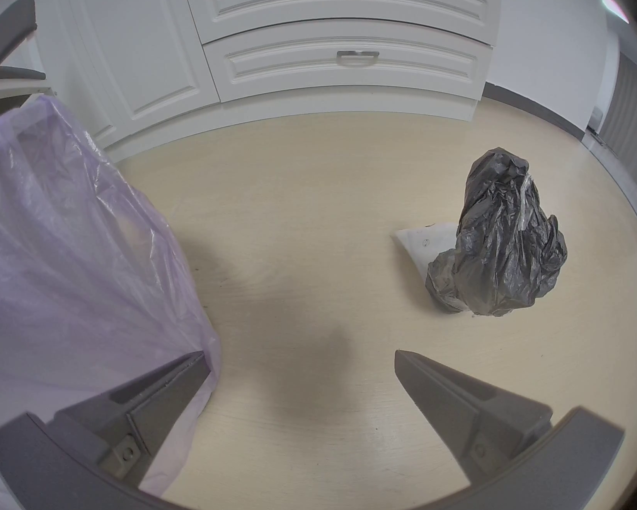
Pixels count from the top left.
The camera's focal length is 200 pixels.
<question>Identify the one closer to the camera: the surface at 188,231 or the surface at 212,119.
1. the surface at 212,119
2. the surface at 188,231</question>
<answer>2</answer>
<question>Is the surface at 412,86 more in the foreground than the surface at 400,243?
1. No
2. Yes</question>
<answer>1</answer>
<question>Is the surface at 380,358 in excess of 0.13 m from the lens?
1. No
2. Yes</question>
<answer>2</answer>
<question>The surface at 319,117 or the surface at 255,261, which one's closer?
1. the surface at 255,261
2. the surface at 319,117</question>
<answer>1</answer>
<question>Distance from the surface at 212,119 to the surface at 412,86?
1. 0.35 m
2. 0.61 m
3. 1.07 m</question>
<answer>2</answer>
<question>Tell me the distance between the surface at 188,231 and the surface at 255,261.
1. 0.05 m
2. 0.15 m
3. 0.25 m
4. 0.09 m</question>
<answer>2</answer>
